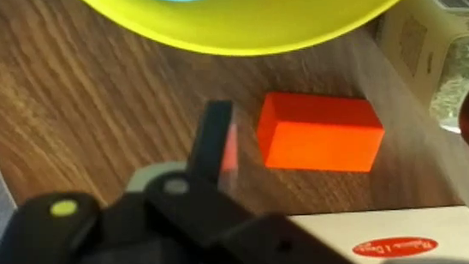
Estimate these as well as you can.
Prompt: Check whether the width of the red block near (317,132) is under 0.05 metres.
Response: Yes.

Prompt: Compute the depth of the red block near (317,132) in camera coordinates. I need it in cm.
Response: 31.9 centimetres.

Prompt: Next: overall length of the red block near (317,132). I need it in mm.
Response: 66 millimetres.

